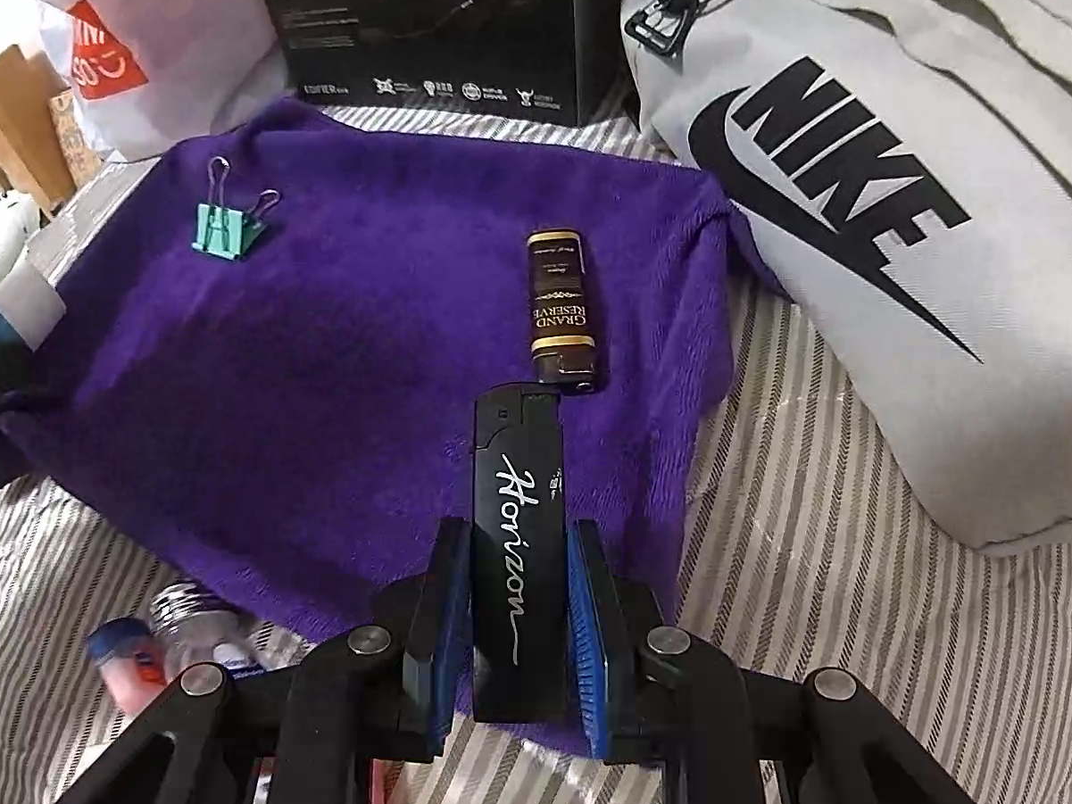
Question: After a quarter turn clockwise of the image, which of the black lighter at pixel <519, 511> or the brown lighter at pixel <563, 338> lies closer to the right edge?
Answer: the brown lighter

Question: Was the camera aimed too far left to have the grey Nike bag at pixel <926, 112> centred?
Answer: yes

Question: A graduated filter darkens the photo progressively toward its bottom edge. Which of the black lighter at pixel <519, 511> or the brown lighter at pixel <563, 338> gets darkened more?
Answer: the black lighter

